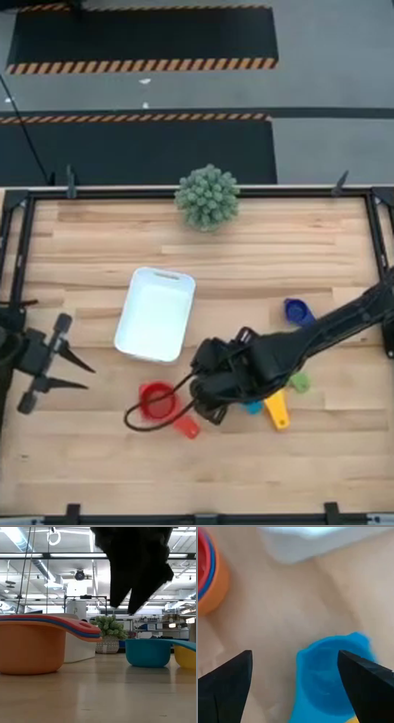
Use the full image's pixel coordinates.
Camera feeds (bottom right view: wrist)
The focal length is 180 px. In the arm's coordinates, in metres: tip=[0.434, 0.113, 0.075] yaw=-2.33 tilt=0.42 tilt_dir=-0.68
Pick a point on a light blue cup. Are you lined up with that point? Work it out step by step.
Light blue cup: at (329, 676)
Where the gripper would land: (293, 648)
Offset right in the picture ≈ 0.038 m
Offset up in the picture ≈ -0.030 m
Picture right, in the arm's axes = (cos(yaw), sin(yaw)) = (cos(-2.33), sin(-2.33)) = (-0.688, -0.725)
Picture up, in the arm's axes = (-sin(yaw), cos(yaw)) = (0.725, -0.688)
Move = offset right × picture right + offset up × picture up = 0.038 × (-0.688, -0.725) + (-0.030) × (0.725, -0.688) = (-0.048, -0.007) m
Target = tip + move = (0.434, 0.113) + (-0.048, -0.007) = (0.386, 0.106) m
Distance to move = √((-0.048)² + (-0.007)²) = 0.049 m
Lined up (within 0.02 m)? 0.049 ≥ 0.02, so no
